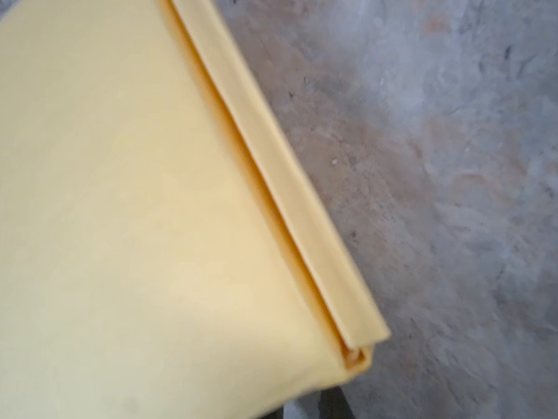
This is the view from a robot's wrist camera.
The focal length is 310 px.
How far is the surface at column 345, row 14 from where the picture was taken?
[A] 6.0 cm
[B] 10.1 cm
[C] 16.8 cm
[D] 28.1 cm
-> B
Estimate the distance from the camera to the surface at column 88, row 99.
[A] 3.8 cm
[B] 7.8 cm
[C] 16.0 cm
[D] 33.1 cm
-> B
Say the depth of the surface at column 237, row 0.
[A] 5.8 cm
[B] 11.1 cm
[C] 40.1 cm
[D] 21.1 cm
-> B
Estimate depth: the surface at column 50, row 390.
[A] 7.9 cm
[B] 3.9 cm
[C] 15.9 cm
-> A
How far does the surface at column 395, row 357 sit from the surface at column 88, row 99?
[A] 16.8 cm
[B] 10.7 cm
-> B
